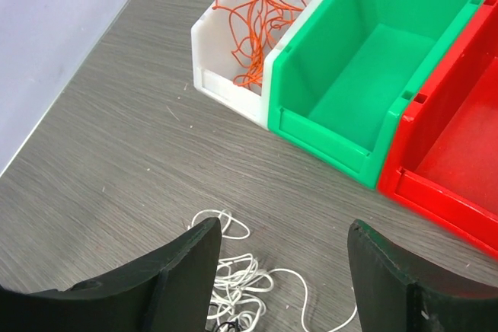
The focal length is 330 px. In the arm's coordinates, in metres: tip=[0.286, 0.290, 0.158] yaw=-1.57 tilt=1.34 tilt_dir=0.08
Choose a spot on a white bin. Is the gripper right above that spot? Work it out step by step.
White bin: pixel (217, 68)
Going straight down, the gripper lands at: (344, 280)
Gap right in the picture ≈ -0.116 m
Gap up in the picture ≈ 0.234 m
Picture right, in the arm's axes = (cos(yaw), sin(yaw)) = (cos(-1.57), sin(-1.57)) = (0.001, -1.000)
Picture up, in the arm's axes = (-sin(yaw), cos(yaw)) = (1.000, 0.001)
Move = gap right × picture right + gap up × picture up = -0.116 × (0.001, -1.000) + 0.234 × (1.000, 0.001) = (0.234, 0.116) m
Goal = tip + move = (0.286, 0.290) + (0.234, 0.116) = (0.520, 0.406) m
Distance to move = √(0.234² + 0.116²) = 0.261 m
Lined up (within 0.02 m)? 0.261 ≥ 0.02, so no
